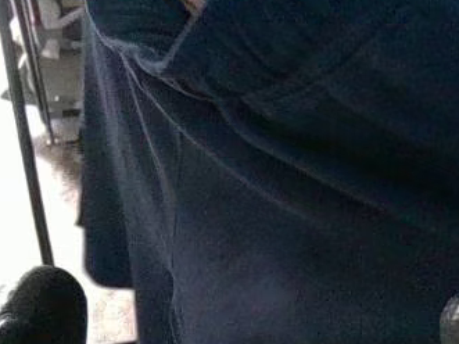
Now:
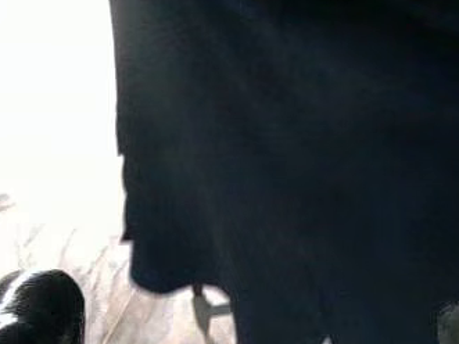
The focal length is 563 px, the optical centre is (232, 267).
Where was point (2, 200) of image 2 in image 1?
out of view
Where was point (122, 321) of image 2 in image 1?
out of view
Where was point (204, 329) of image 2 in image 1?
out of view
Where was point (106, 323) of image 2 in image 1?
out of view
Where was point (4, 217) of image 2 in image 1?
out of view
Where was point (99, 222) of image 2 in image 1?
out of view
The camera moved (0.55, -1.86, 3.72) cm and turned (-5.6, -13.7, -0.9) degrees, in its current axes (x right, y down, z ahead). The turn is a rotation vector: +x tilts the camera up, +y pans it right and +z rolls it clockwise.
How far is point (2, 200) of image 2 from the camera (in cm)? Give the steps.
In image 1: out of view, so can't triangulate
Depth by eye ≈ 111.0 cm
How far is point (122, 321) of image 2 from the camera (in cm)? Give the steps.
In image 1: out of view, so can't triangulate
Depth by eye ≈ 89.8 cm
